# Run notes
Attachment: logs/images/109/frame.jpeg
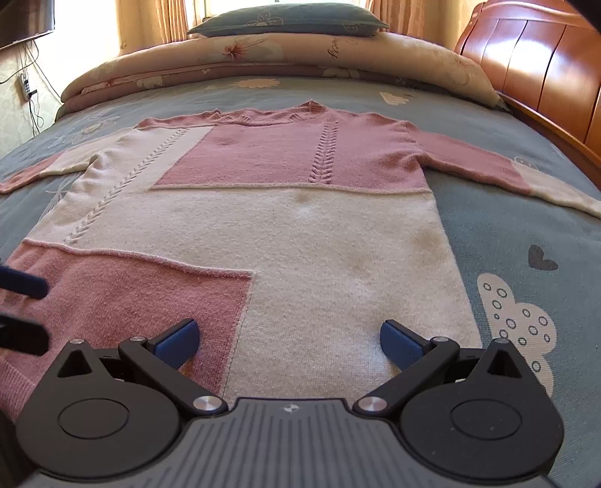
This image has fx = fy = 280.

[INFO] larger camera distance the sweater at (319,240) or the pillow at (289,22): pillow
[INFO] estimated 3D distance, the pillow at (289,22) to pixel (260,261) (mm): 943
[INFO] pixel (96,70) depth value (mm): 808
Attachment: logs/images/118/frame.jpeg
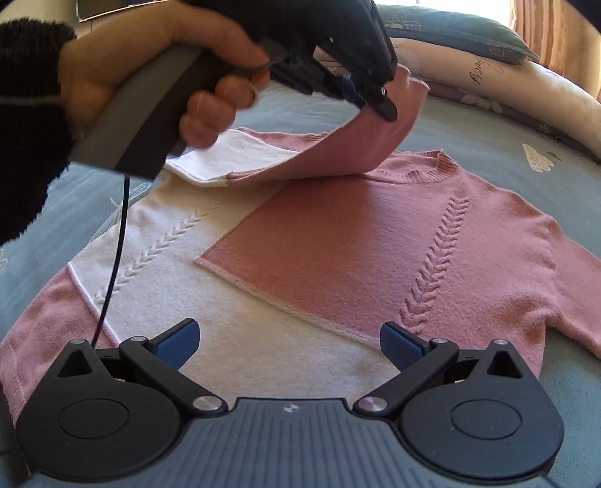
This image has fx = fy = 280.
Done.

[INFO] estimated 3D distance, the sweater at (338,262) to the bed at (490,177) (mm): 265
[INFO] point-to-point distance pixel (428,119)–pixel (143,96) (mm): 524
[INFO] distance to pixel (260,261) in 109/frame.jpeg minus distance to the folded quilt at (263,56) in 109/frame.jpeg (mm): -549
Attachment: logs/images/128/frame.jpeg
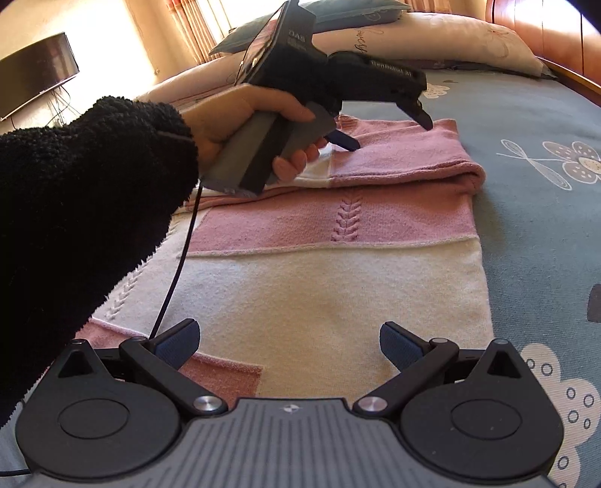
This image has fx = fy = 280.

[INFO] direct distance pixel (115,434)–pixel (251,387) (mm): 124
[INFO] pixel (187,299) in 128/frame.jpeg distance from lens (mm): 223
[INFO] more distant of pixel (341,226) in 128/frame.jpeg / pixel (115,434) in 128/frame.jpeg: pixel (341,226) in 128/frame.jpeg
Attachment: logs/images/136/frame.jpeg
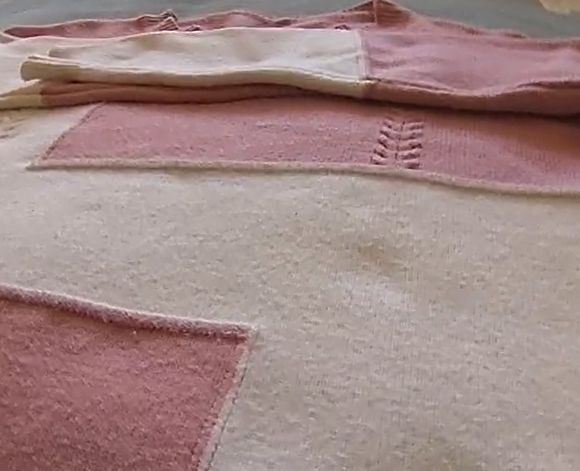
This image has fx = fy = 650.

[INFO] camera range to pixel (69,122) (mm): 349
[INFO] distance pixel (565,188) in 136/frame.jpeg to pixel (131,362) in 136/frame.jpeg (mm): 183
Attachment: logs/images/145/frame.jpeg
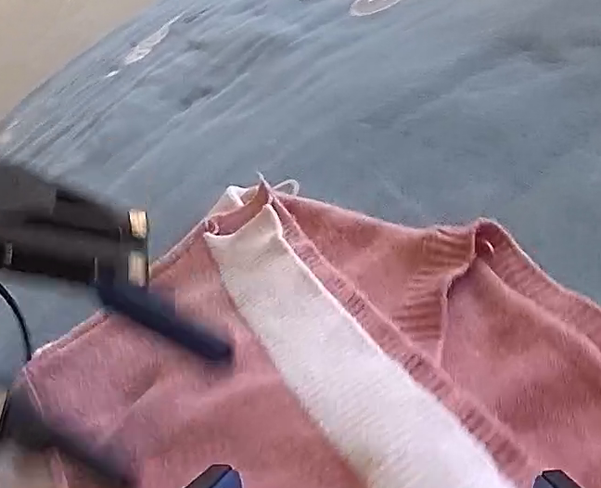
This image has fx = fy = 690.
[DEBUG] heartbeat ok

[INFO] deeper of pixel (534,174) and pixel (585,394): pixel (534,174)
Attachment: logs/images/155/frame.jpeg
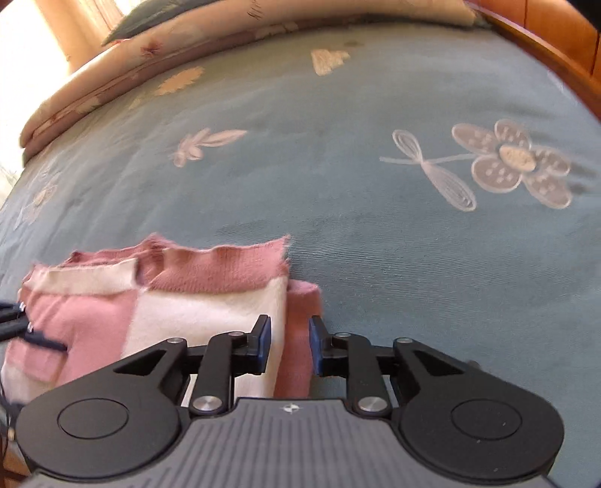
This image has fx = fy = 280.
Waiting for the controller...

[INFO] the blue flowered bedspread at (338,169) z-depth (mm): 294
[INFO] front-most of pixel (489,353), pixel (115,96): pixel (489,353)
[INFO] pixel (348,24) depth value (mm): 571
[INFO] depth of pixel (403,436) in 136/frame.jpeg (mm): 160
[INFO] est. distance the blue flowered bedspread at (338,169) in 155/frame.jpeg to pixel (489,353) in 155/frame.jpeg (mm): 235
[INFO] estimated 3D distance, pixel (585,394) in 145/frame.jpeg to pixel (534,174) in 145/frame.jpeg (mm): 129
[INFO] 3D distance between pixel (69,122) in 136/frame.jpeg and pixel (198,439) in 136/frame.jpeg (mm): 243
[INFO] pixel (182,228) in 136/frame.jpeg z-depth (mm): 243
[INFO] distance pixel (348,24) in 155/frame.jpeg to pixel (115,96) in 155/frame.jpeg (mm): 803
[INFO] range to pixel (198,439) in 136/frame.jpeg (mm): 160
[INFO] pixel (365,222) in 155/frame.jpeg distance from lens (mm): 251
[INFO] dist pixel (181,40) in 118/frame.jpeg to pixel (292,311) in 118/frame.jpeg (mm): 176
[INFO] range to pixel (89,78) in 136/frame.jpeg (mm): 378
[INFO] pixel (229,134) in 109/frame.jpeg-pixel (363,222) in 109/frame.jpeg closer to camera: pixel (363,222) in 109/frame.jpeg
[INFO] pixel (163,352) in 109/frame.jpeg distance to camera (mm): 96
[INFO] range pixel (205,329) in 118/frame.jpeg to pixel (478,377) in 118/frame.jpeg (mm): 166
